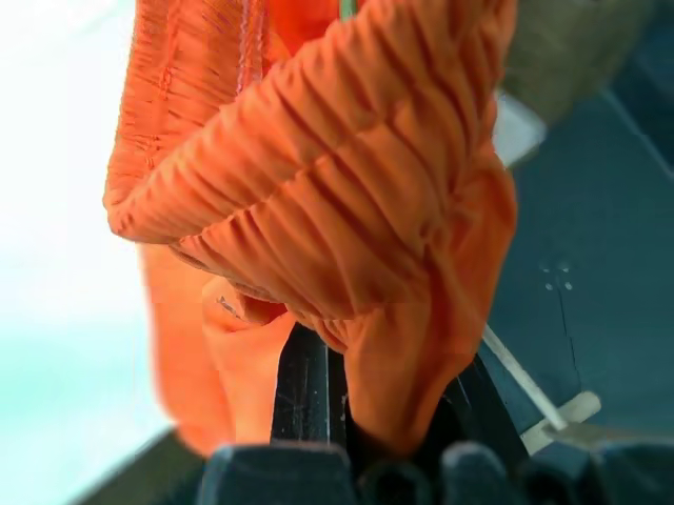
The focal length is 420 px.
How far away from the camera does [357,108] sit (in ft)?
0.212

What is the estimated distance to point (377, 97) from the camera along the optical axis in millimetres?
64

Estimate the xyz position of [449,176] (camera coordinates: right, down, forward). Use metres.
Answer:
(0.019, -0.012, 0.069)

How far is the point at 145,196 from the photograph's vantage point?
0.069 metres

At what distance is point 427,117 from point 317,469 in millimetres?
52

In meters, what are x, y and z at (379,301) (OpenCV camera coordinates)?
(0.007, 0.007, 0.062)

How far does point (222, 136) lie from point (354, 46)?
2.4cm

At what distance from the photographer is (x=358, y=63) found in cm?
6.3

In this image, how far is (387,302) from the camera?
6.2cm

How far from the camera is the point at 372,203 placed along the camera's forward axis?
0.063 m

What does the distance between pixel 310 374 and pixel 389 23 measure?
0.174 ft

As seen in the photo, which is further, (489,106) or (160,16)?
(160,16)

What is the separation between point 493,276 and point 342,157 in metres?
0.032

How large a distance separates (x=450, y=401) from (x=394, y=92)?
4.7cm

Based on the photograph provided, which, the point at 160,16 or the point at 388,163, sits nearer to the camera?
the point at 388,163

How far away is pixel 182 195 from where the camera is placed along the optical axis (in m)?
0.064

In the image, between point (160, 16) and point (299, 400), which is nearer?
point (299, 400)

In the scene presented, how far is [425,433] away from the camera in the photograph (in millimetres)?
62

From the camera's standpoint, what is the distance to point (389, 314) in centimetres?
6.2

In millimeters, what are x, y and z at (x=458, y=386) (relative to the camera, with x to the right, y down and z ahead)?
(19, 21, 64)
